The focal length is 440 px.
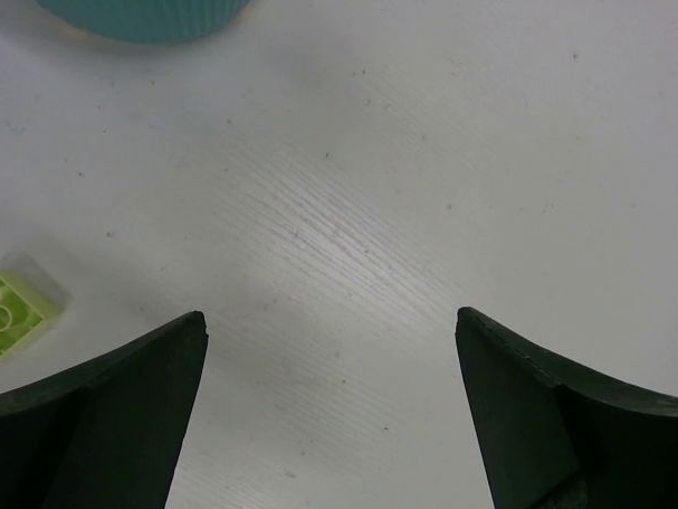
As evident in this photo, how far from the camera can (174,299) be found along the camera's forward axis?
0.25 metres

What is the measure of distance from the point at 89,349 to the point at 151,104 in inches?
5.41

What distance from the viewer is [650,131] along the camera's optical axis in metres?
0.33

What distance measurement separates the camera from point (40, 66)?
235mm

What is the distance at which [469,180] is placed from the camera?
29.2 cm

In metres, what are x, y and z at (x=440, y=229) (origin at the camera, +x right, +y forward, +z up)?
(0.066, 0.286, 0.016)

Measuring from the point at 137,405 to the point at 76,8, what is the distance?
0.19 m

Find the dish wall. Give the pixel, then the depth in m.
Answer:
(143, 13), 0.198 m

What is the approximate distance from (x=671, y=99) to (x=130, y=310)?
41.2cm

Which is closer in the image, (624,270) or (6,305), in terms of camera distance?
(6,305)

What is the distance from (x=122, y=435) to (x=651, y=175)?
1.253ft

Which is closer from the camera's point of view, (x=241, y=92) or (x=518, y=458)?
(x=518, y=458)

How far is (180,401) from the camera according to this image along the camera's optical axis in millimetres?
125

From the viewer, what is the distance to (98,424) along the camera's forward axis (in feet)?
0.28

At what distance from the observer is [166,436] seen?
0.377ft

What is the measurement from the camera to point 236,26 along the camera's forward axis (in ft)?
0.85

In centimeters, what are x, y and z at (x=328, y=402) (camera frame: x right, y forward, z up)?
(-0.6, 26.4, -8.9)

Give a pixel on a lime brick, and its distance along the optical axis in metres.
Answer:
(15, 313), 0.212 metres

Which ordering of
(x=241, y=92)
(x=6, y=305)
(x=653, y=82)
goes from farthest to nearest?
(x=653, y=82) → (x=241, y=92) → (x=6, y=305)
